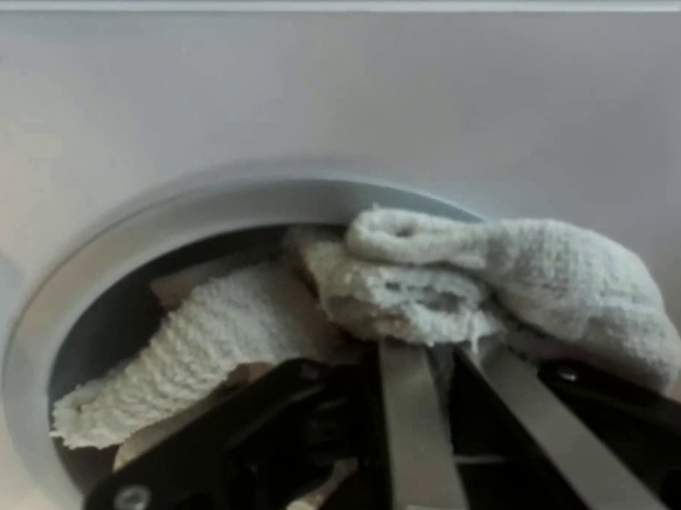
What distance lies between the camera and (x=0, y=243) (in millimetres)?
118

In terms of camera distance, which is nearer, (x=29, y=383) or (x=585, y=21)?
(x=585, y=21)

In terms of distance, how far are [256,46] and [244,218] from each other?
35mm

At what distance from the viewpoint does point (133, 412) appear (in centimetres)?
13.1

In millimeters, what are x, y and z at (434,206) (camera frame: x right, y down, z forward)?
(20, -10, 117)

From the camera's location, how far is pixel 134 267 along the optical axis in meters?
0.120

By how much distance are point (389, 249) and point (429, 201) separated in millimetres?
14

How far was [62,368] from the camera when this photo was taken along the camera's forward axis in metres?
0.137

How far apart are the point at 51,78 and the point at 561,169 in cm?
10.2

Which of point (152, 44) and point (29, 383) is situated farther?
point (29, 383)

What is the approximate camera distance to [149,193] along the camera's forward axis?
0.113 m

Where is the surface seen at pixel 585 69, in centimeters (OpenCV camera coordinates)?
(4.5, -3.4, 10.5)

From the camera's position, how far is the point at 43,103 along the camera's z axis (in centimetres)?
10.3

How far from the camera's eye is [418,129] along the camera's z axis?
109 mm

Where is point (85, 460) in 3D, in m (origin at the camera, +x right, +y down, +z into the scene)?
(-0.077, 0.063, 0.159)

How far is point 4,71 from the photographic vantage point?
99 millimetres

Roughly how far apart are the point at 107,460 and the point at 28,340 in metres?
0.052

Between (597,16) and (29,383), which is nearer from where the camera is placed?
(597,16)

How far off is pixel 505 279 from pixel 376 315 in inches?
1.09

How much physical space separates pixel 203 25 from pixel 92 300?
0.068 metres

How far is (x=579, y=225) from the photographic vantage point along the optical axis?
4.79 inches
